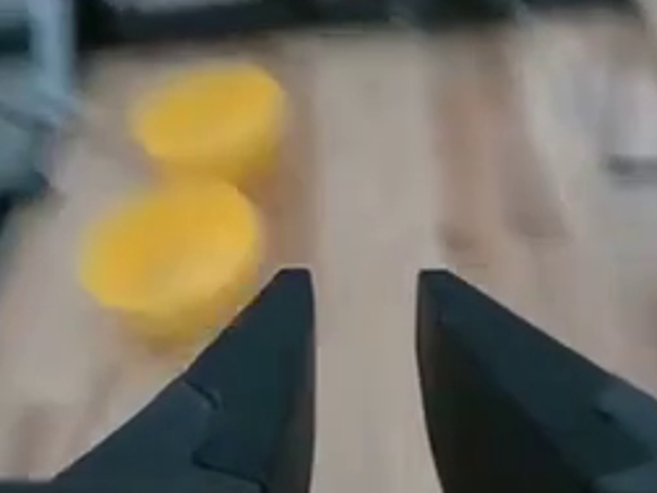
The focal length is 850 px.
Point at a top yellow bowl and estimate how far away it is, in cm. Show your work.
Location: (207, 121)
Endpoints: (134, 111), (282, 128)
Span in pixels = sqrt((282 - 134)^2 + (128 - 111)^2) = 149 px
Physical span: about 12.2 cm
Depth = focal length * physical span / span in pixels = 850 * 12.2 / 149 = 69.6 cm
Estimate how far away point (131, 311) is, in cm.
50.7
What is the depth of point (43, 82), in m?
0.763
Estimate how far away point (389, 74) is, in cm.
73.5
